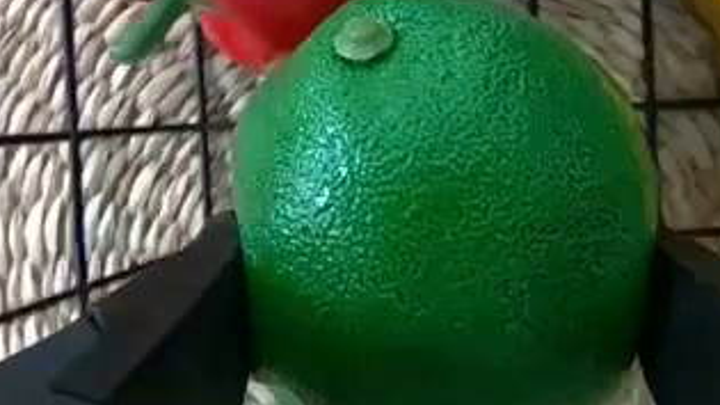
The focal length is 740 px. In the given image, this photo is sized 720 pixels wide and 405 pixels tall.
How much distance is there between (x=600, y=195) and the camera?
3.50 inches

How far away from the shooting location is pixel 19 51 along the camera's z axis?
0.581 ft

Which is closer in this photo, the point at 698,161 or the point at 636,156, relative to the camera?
the point at 636,156

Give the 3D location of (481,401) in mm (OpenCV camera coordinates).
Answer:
(15, 24, 90)

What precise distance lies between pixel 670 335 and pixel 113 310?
0.07m

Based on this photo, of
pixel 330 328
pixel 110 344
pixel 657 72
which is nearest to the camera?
pixel 110 344

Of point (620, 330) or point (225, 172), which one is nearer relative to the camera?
point (620, 330)

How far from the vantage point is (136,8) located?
17.3cm

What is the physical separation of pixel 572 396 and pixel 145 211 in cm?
11.9

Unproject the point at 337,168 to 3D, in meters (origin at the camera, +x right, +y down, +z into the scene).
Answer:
(-0.003, -0.004, 0.088)

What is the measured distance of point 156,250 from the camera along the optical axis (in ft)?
0.60

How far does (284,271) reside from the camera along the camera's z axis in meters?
0.09

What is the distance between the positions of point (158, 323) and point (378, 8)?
0.05 m

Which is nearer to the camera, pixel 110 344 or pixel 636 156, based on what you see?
pixel 110 344

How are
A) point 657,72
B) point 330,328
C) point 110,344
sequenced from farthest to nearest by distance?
point 657,72 > point 330,328 > point 110,344

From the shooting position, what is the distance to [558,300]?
8.8cm

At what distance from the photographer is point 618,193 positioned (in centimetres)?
9.0

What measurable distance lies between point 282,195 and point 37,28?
0.12 m

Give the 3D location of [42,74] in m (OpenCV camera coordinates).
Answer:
(-0.076, -0.031, 0.177)

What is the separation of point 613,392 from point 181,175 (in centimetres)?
11.5

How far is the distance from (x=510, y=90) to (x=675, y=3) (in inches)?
3.81

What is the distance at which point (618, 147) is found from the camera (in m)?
0.09

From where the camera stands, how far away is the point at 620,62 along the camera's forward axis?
0.17 m
